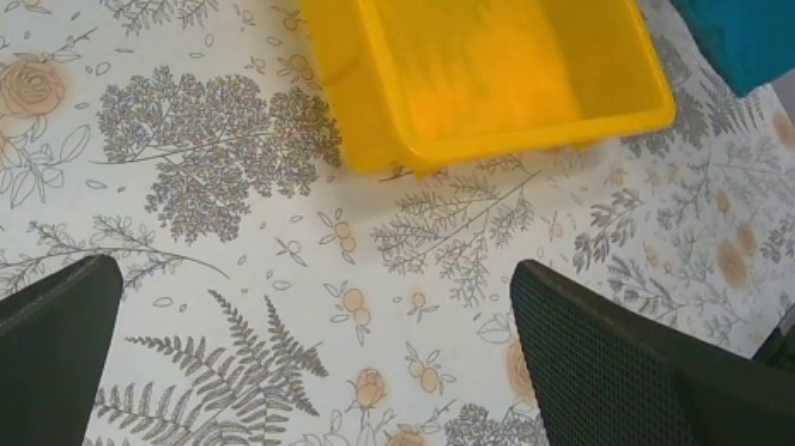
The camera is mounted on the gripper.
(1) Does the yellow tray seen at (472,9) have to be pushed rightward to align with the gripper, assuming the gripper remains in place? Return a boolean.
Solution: false
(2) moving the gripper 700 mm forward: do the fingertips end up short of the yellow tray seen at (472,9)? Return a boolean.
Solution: false
